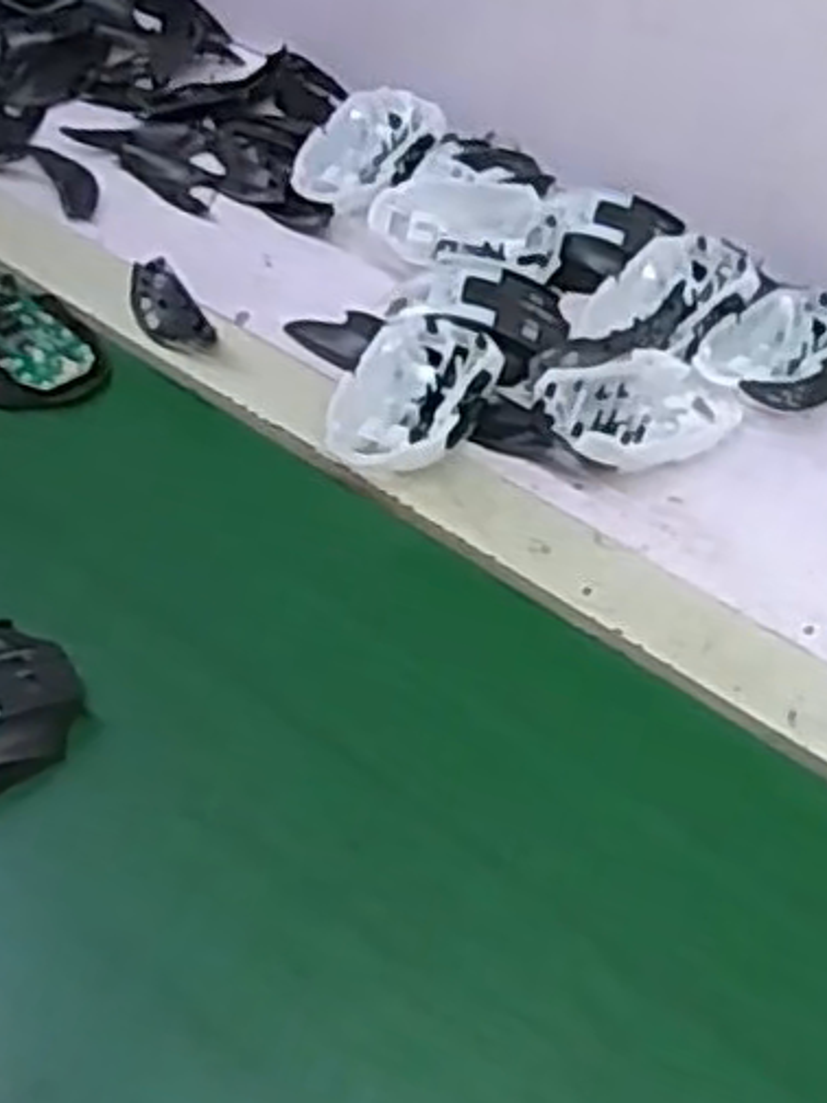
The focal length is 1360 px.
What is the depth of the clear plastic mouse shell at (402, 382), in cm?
72.7
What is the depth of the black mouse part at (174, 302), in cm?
79.7
